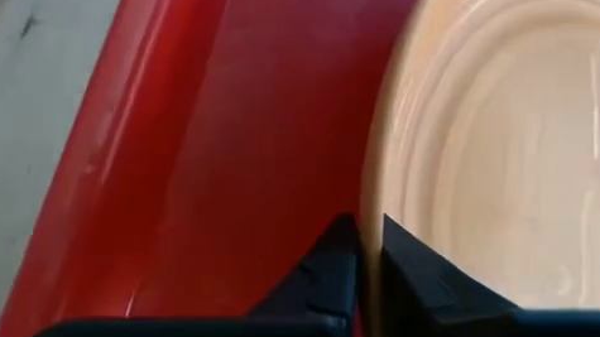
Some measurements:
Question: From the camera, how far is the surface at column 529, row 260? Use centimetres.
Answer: It's 13.5cm away.

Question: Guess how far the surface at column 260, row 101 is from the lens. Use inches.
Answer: I'd say 4.5in.

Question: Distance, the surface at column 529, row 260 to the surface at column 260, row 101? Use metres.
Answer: Straight line: 0.104m.

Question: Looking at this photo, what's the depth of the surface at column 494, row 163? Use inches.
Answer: 5.2in or so.

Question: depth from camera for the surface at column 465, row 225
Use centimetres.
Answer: Approximately 12.7cm.

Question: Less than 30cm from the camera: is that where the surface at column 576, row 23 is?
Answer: yes

